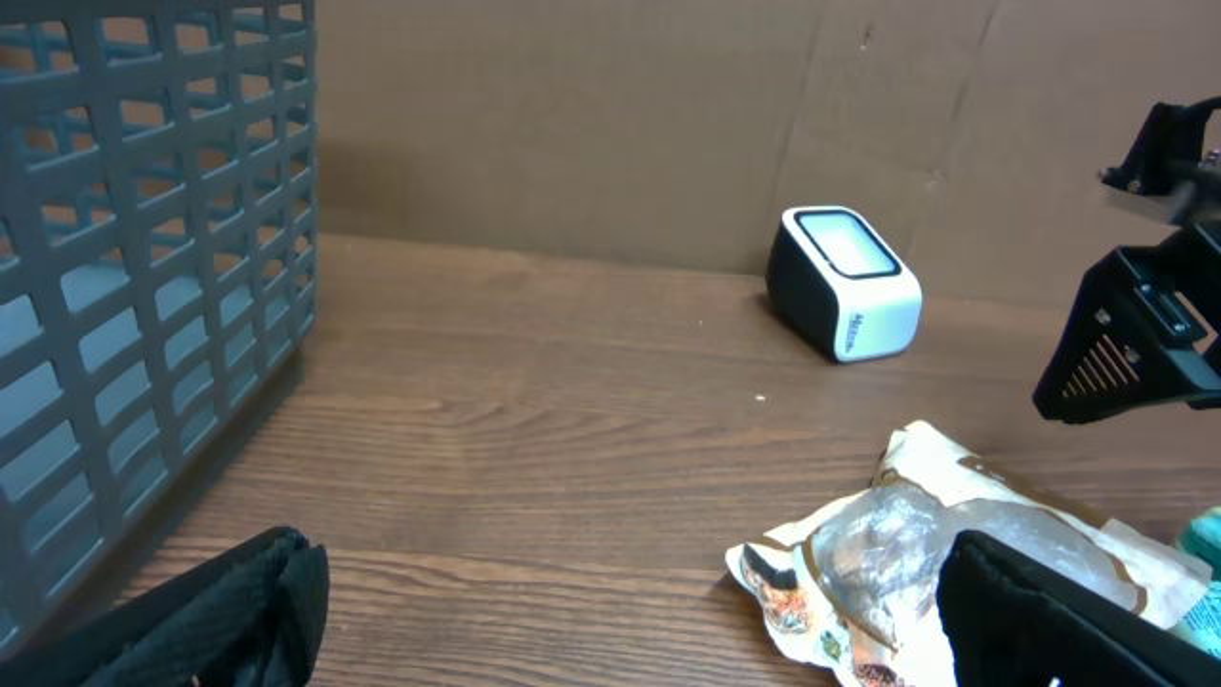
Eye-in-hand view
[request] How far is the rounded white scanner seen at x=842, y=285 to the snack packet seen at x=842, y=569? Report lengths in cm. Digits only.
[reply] 25.0
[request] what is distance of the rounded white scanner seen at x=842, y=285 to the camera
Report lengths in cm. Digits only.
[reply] 47.2
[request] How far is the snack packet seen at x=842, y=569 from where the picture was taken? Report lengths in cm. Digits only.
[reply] 28.4
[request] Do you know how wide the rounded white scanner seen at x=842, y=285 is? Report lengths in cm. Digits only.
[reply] 9.9
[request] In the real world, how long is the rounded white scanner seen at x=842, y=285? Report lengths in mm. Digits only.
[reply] 142
